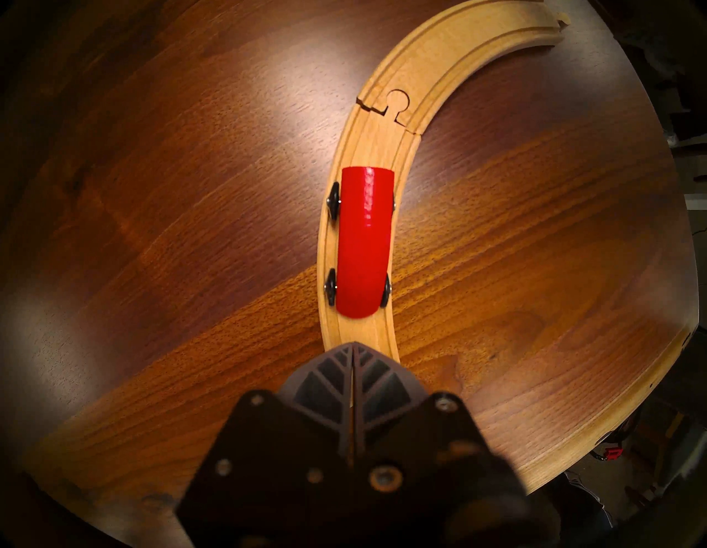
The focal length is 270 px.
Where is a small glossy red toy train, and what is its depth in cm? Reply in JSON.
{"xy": [362, 204], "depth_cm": 10.8}
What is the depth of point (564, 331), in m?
0.168
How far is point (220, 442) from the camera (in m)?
0.061
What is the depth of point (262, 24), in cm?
13.2
